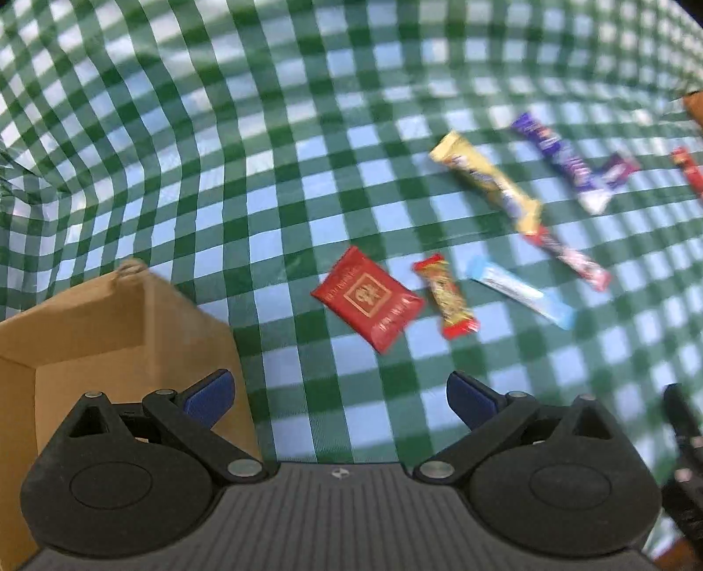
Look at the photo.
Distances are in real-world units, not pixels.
**Question:** What's the distance between the point at 224,117 and the point at 526,214?
**Answer:** Roughly 14.5in in a straight line.

**Question:** Looking at this photo, what's the depth of the point at 441,428?
**Answer:** It's about 8.9in away.

**Question:** Please tell me the depth of the point at 526,214 as seen from the camera.
**Answer:** The depth is 10.7in.

**Question:** Checking: how far is the point at 358,53 from my camera right now?
**Answer:** About 12.4in from the camera.

**Question:** If I'm looking through this camera, how far away is the point at 315,144?
**Answer:** Estimated at 13.7in.

**Question:** Of the point at 177,421 and the point at 419,53, is the latter farther from the camera?
**Answer:** yep

**Question:** What's the range from the camera to the point at 224,117?
**Answer:** About 13.9in from the camera.

